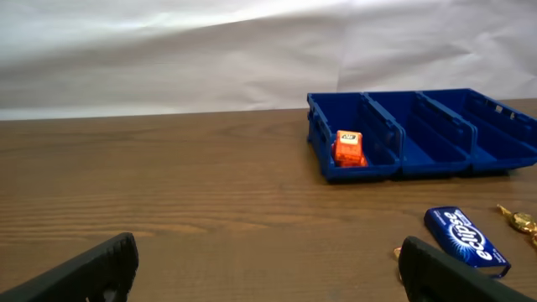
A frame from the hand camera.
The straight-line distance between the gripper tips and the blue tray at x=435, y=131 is 0.432 m.
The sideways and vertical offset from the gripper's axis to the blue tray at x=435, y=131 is 0.250 m right and 0.088 m down.
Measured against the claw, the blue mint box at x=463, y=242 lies right.
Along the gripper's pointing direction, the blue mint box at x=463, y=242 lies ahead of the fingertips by 0.145 m.
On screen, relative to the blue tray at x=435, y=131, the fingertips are lower.
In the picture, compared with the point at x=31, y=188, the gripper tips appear lower.
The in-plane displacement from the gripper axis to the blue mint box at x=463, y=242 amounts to 0.194 m right and 0.129 m down.
